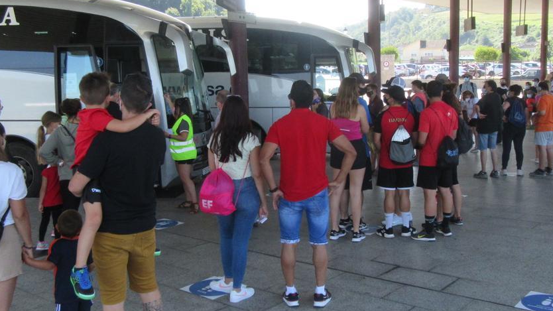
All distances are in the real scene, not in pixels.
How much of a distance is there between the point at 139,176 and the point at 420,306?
2.42 meters

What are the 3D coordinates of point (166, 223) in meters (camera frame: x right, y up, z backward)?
(-1.39, -0.86, -7.19)

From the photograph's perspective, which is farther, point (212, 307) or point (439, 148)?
point (439, 148)

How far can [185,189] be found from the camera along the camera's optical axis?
309 inches

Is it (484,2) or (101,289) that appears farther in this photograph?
(484,2)

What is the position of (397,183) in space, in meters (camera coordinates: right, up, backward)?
(1.29, -0.30, -6.04)

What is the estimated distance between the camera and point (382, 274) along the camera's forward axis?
5.06m

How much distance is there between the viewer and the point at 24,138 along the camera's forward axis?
8843 millimetres

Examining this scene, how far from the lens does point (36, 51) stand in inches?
348

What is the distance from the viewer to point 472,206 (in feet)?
25.1

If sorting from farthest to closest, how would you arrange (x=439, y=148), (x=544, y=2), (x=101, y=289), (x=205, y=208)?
(x=544, y=2)
(x=439, y=148)
(x=205, y=208)
(x=101, y=289)

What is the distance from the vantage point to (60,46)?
347 inches

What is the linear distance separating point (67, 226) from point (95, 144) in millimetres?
589

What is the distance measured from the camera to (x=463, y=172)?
1042 centimetres

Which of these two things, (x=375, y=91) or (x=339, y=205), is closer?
(x=339, y=205)

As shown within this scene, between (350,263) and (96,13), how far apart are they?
19.0ft

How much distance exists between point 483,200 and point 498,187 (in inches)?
41.0

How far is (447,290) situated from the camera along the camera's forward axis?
4641mm

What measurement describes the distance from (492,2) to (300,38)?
68.0ft

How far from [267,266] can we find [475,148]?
853cm

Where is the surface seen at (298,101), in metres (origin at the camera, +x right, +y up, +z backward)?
(0.16, 0.40, -4.21)

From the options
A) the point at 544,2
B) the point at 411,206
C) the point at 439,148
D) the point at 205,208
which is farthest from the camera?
the point at 544,2

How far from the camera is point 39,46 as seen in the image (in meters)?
8.83
